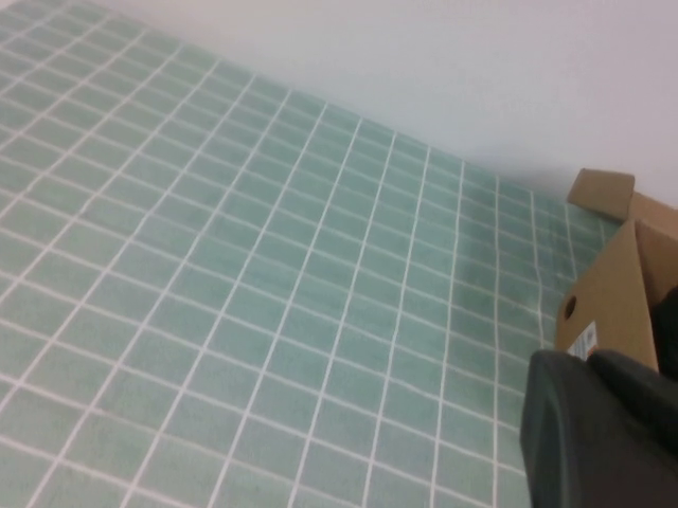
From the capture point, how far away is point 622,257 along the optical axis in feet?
1.831

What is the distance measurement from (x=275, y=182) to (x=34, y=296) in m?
0.275

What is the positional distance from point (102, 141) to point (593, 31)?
520mm

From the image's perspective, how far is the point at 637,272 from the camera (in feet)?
1.713

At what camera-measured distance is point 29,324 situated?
45.5 cm

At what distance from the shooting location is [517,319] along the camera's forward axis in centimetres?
62.1

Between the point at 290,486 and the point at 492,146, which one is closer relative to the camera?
the point at 290,486

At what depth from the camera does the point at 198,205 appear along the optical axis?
60.4 centimetres

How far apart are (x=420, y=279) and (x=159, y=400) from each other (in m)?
0.283

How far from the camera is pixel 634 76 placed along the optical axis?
0.703m

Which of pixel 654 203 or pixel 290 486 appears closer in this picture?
pixel 290 486

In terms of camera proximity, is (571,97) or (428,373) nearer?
(428,373)

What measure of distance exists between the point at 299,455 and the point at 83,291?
20.6 cm

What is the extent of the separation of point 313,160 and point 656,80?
38.2cm

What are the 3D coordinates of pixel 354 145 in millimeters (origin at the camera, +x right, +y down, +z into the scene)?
(24, -142, 769)

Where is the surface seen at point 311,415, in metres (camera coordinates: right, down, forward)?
(-0.016, 0.112, 0.470)

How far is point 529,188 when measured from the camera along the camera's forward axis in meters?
0.819

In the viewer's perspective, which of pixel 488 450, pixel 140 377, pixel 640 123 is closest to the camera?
pixel 140 377

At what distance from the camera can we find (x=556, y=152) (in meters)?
0.782

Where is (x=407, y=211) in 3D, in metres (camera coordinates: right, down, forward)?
(0.080, -0.058, 0.702)

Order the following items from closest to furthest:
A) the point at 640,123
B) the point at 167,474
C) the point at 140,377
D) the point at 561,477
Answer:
the point at 561,477 < the point at 167,474 < the point at 140,377 < the point at 640,123

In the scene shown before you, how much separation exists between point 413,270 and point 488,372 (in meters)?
0.127

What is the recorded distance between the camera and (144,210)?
0.578 meters
